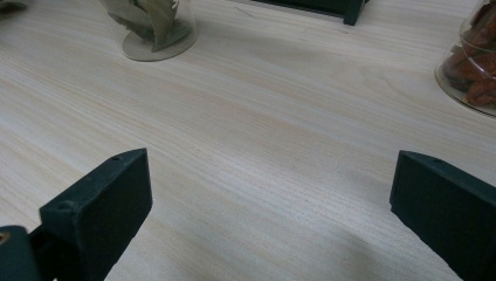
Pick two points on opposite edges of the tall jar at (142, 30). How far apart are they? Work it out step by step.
Physical span: about 6.2 cm
Edges: (112, 30), (195, 30)
Apparent span = 195 - 112 = 83 px
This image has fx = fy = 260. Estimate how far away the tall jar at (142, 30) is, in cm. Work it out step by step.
Depth = focal length * physical span / apparent span = 260 * 6.2 / 83 = 19.4 cm
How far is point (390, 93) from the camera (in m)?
0.161
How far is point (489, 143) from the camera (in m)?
0.135
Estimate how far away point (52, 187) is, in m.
0.130
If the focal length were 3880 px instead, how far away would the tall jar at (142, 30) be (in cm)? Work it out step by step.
Depth = focal length * physical span / apparent span = 3880 * 6.2 / 83 = 289.8 cm
